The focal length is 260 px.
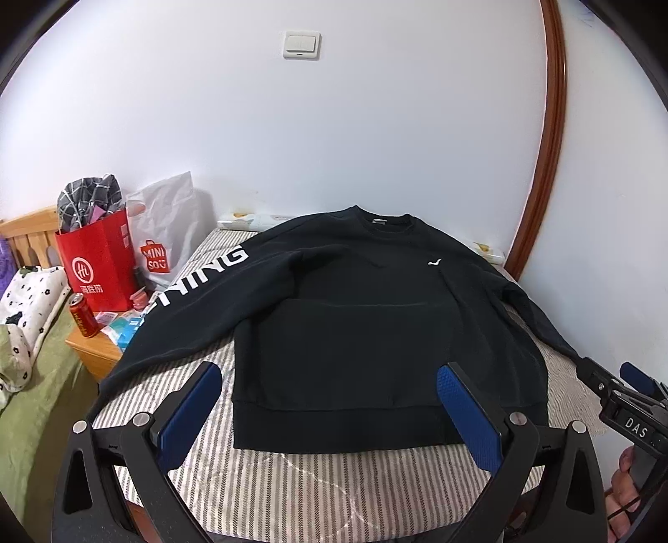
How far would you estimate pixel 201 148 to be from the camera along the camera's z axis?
54.3 cm

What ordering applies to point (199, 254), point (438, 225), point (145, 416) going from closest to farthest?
point (145, 416) < point (199, 254) < point (438, 225)

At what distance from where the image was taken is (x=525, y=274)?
0.714 metres

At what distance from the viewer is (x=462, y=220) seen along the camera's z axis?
684 millimetres

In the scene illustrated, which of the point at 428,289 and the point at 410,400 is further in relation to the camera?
the point at 428,289

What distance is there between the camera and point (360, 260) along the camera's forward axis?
1.813 ft

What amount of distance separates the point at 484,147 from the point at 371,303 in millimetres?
592

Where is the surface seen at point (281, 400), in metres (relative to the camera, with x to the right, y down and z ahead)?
(-0.053, 0.121, 0.255)

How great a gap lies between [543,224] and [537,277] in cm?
18.2

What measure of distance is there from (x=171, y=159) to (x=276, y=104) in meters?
0.325

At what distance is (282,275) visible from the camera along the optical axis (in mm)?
415

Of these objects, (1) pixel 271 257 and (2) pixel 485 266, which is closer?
(1) pixel 271 257

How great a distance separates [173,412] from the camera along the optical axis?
0.219 ft

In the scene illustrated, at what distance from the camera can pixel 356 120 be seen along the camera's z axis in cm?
53.6

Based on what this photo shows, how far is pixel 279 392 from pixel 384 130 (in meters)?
0.619

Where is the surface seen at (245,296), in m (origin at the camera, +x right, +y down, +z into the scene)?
(-0.124, 0.012, 0.363)

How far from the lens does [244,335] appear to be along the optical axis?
319 millimetres

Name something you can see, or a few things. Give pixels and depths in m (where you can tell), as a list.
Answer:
- red can (84, 313)
- grey striped bed cover (317, 489): 0.190 m
- white plastic bag (167, 234): 0.537 m
- red paper bag (100, 259)
- black sweatshirt (368, 326): 0.370 m
- wooden bedside stand (96, 355)
